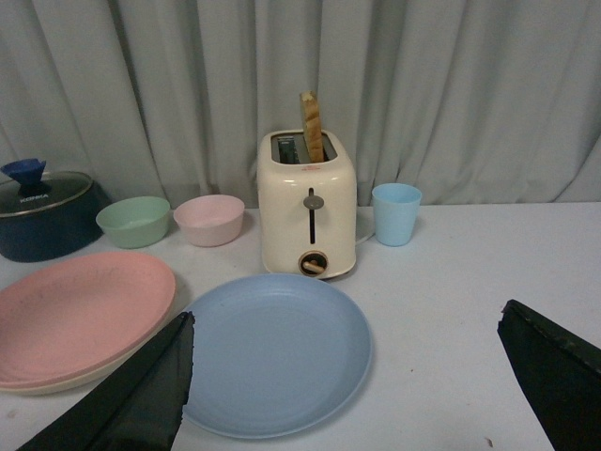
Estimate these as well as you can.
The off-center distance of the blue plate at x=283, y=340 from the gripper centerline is 29 millimetres left.
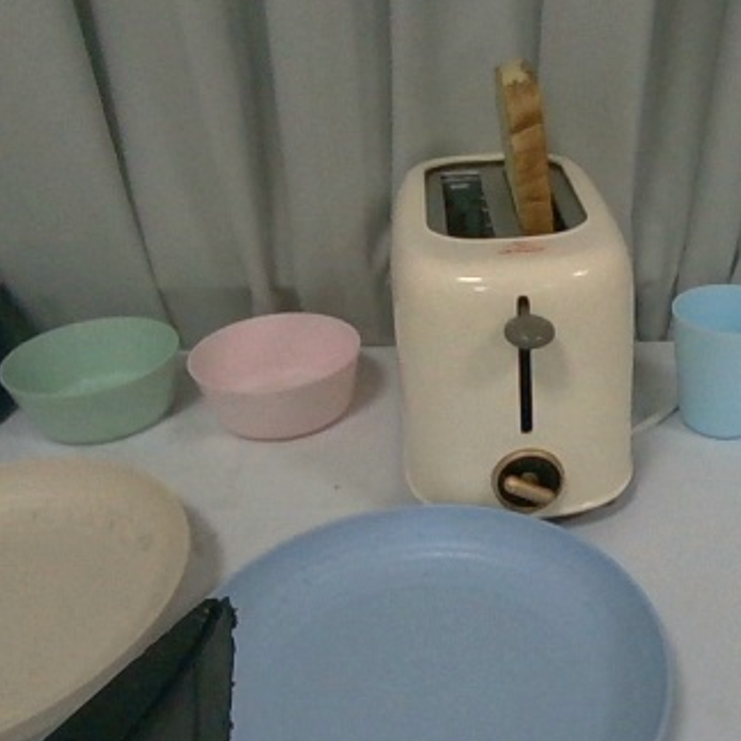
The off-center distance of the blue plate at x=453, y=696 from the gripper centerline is 29 millimetres left.
